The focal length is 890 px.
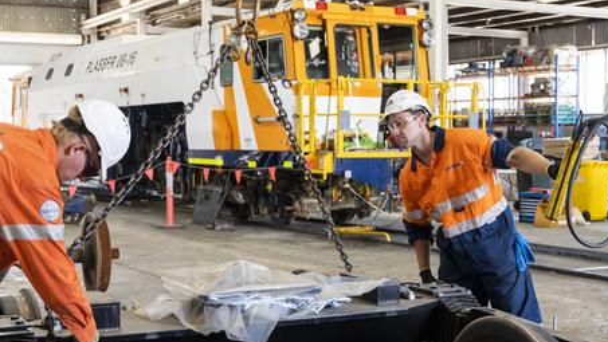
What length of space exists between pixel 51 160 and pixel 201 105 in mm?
10561

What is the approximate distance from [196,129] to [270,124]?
2.16 meters

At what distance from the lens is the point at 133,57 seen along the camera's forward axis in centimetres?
1572

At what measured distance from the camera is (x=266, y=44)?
11.7 m

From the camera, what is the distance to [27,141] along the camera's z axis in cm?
291

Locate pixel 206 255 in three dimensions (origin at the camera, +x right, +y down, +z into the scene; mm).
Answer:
(-1120, 965, 10246)

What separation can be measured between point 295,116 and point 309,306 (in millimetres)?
7575

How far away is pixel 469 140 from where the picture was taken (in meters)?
4.13

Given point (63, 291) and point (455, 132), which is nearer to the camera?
point (63, 291)

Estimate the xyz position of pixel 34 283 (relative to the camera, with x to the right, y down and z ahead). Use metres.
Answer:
(-0.85, 0.35, 2.82)

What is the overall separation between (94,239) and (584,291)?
5.28 m

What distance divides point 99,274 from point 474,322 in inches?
74.5

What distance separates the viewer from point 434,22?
488 inches

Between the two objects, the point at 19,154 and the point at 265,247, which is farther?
the point at 265,247

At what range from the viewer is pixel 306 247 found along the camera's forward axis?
36.2 ft

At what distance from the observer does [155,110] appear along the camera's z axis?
1535cm

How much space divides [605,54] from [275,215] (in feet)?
60.8

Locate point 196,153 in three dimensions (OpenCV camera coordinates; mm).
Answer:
(-1660, -271, 13817)

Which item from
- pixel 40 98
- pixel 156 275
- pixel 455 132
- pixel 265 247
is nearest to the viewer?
pixel 455 132

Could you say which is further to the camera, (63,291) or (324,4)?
(324,4)

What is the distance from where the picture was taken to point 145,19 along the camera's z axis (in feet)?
83.8

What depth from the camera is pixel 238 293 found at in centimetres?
353

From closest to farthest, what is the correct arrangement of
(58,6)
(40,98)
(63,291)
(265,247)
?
(63,291) < (265,247) < (40,98) < (58,6)
